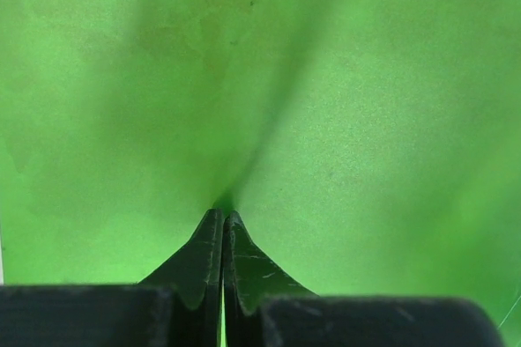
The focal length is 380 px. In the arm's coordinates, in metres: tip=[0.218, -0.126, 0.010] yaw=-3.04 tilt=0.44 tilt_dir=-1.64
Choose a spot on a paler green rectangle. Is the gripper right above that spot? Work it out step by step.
Paler green rectangle: pixel (346, 93)
Going straight down, the gripper lands at: (220, 216)
Gap right in the picture ≈ 0.044 m
Gap up in the picture ≈ 0.049 m
Picture right, in the arm's axes = (cos(yaw), sin(yaw)) = (cos(-3.04), sin(-3.04)) = (-0.995, -0.101)
Picture up, in the arm's axes = (-sin(yaw), cos(yaw)) = (0.101, -0.995)
Move = gap right * picture right + gap up * picture up = 0.044 * (-0.995, -0.101) + 0.049 * (0.101, -0.995) = (-0.039, -0.053) m
New position = tip + move = (0.218, -0.126) + (-0.039, -0.053) = (0.179, -0.179) m
Distance to move = sqrt((-0.039)^2 + (-0.053)^2) = 0.066 m
Lined up (within 0.02 m)? 0.066 >= 0.02, so no
